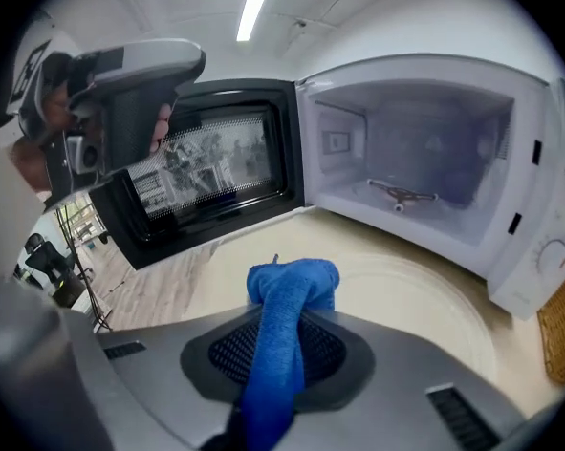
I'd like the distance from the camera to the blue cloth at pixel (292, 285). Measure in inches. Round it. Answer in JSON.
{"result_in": 3}
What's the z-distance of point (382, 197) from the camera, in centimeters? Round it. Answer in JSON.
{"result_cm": 26}
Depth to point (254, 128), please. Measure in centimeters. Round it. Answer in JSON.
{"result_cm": 21}
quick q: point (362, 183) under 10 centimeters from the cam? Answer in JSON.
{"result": false}
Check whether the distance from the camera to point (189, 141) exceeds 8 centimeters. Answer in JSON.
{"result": true}
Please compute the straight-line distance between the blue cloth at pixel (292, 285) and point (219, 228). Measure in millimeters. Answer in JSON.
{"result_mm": 185}
